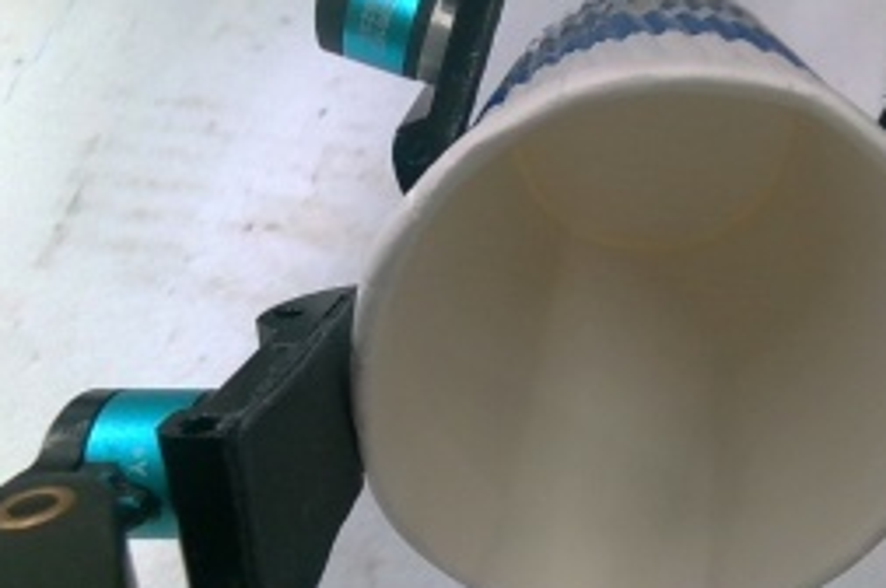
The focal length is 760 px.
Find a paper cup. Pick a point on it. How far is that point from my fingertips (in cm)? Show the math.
Where the fingertips would meet: pixel (625, 378), depth ~ 11.4 cm
Paper cup: pixel (660, 383), depth ~ 12.8 cm
Forward = object depth - fingertip depth = 12.8 - 11.4 = 1.4 cm
Right of the fingertips ~ 0.7 cm
Down from the fingertips ~ 0.2 cm
Distance = sqrt(forward**2 + right**2 + down**2) = sqrt(1.4**2 + 0.7**2 + 0.2**2) = 1.6 cm
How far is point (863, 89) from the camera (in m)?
0.264
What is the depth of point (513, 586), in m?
0.096
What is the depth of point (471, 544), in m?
0.096
